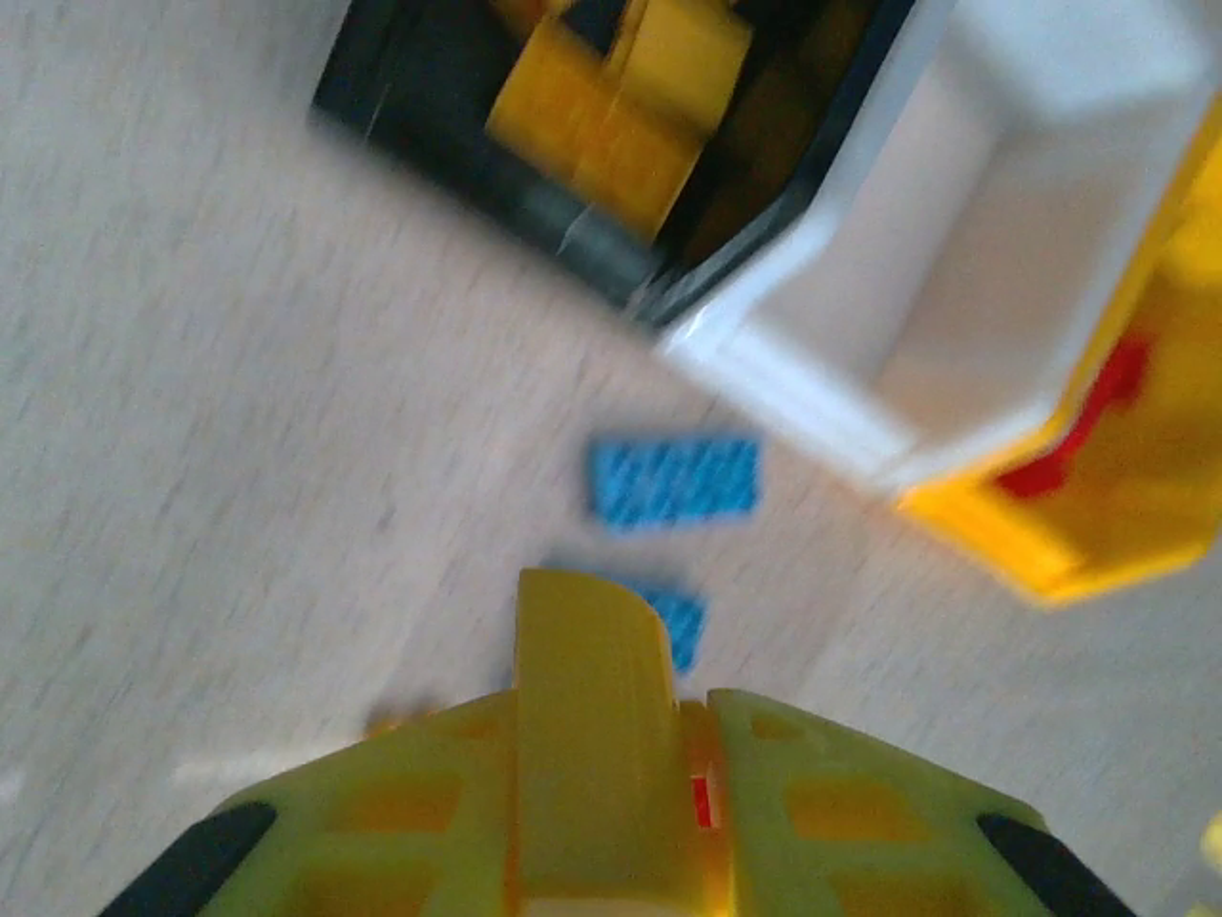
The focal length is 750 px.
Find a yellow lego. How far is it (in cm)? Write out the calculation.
Location: (562, 113)
Edge pixels: (512, 71), (682, 184)
Apparent span = √((682 - 512)² + (184 - 71)²) = 204 px
Real span ≈ 6.2 cm
Distance from the camera = focal length × real span / apparent span = 750 × 6.2 / 204 = 22.8 cm
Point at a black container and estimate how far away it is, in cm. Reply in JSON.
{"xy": [417, 67], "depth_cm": 19.4}
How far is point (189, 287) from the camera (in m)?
0.22
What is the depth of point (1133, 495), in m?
0.33
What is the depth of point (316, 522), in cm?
24.1
